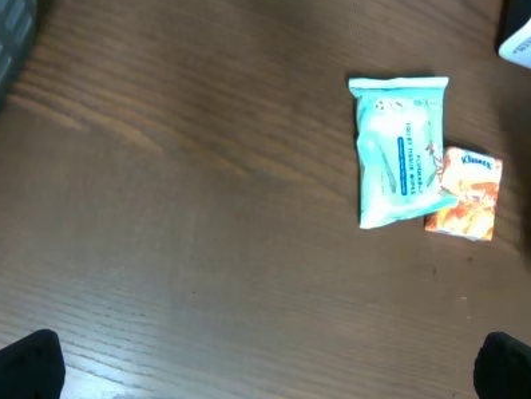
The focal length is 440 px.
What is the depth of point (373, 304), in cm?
38.0
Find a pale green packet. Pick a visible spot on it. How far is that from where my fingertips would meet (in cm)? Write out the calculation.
Where the fingertips would meet: at (263, 355), depth: about 9.5 cm
Pale green packet: at (399, 113), depth: about 36.8 cm
Forward = object depth - fingertip depth = 36.8 - 9.5 = 27.3 cm
Right of the fingertips: about 11.3 cm
Down from the fingertips: about -10.9 cm
Distance = sqrt(forward^2 + right^2 + down^2) = sqrt(27.3^2 + 11.3^2 + (-10.9)^2) = 31.5 cm
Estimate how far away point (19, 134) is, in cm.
32.5
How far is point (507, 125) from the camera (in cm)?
42.5
